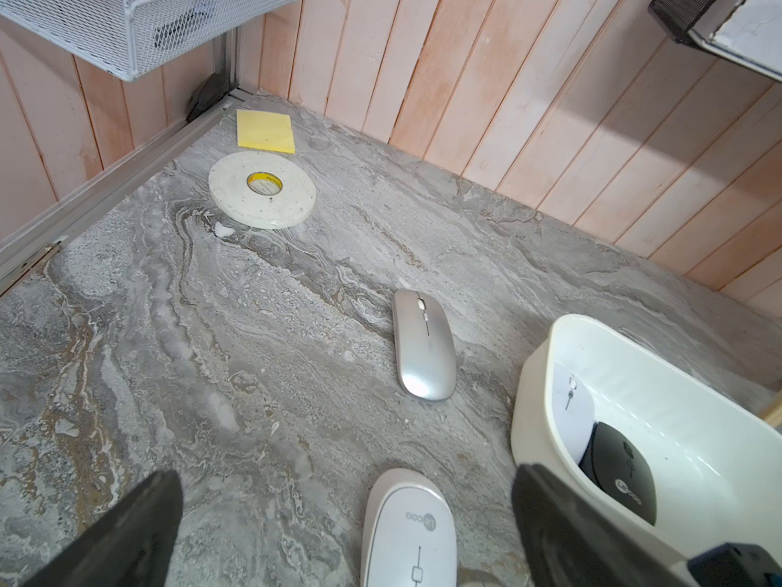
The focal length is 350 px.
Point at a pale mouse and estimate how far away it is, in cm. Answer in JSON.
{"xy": [409, 530], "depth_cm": 21.7}
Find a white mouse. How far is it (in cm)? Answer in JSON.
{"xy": [573, 399], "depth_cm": 31.3}
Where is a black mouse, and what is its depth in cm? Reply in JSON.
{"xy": [621, 470], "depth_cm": 27.9}
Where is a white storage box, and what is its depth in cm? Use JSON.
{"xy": [529, 393], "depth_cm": 29.1}
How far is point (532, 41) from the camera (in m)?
0.468
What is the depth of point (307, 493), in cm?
24.1
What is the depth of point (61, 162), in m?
0.375
